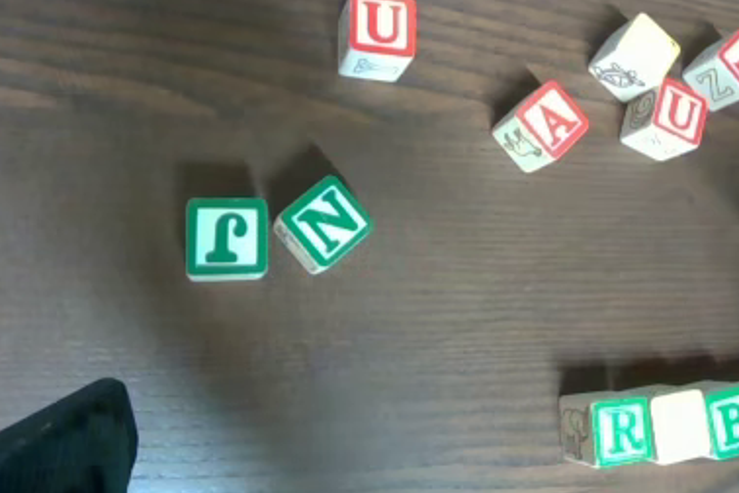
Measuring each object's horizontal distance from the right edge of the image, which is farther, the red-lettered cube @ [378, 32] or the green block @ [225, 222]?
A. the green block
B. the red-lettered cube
A.

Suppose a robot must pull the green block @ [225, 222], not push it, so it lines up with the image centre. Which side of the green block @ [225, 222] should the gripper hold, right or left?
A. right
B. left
A.

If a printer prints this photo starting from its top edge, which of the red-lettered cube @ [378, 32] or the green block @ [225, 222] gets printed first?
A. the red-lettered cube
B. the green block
A.

